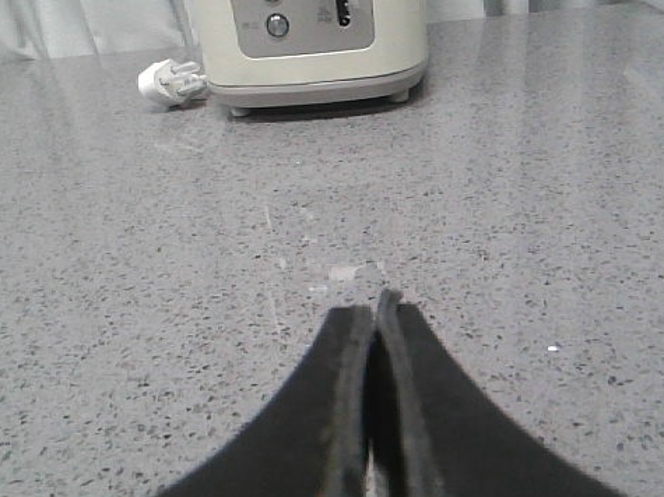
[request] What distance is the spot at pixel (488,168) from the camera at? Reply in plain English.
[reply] The depth is 34.8 centimetres.
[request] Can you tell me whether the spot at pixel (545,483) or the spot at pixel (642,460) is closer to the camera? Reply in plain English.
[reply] Looks like the spot at pixel (545,483).
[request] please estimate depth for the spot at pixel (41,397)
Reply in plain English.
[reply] Its depth is about 23.8 centimetres.
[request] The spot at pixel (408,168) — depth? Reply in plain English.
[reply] It's about 36.0 centimetres away.
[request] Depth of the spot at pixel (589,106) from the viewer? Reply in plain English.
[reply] Roughly 40.4 centimetres.
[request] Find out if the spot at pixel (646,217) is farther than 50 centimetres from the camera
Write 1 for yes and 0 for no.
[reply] 0
